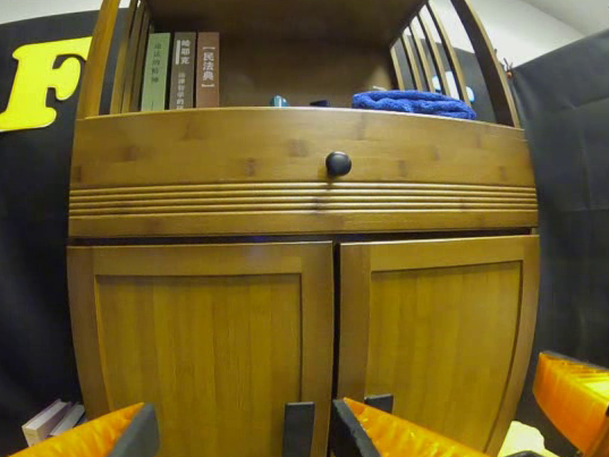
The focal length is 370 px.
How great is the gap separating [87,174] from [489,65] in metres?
0.572

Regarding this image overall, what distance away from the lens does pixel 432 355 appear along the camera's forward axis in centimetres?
38.3

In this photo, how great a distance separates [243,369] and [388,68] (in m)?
0.841

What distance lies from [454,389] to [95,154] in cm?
52.3

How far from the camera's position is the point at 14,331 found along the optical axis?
623 millimetres

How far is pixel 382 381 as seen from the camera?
1.218 feet

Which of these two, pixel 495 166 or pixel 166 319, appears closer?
pixel 166 319

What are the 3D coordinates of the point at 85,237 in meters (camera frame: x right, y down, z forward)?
(-0.223, 0.010, 0.323)

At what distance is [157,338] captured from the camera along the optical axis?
13.13 inches

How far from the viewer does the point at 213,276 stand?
34.8cm

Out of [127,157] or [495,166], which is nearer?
[127,157]

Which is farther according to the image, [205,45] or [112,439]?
[205,45]

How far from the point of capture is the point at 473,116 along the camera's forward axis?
477 millimetres

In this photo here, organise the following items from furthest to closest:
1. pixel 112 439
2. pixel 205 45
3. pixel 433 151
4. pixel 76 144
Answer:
1. pixel 205 45
2. pixel 433 151
3. pixel 76 144
4. pixel 112 439

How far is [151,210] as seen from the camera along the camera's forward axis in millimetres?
339

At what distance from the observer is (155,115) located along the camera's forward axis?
352 millimetres

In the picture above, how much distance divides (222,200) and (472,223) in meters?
0.284

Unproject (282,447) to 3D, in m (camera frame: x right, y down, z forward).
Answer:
(-0.012, 0.260, 0.317)

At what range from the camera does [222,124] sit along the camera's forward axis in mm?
363

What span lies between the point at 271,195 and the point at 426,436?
29.5cm

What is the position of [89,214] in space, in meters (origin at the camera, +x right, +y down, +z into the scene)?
(-0.220, -0.017, 0.326)

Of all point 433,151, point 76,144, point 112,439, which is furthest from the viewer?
point 433,151

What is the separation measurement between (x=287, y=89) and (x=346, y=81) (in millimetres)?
150
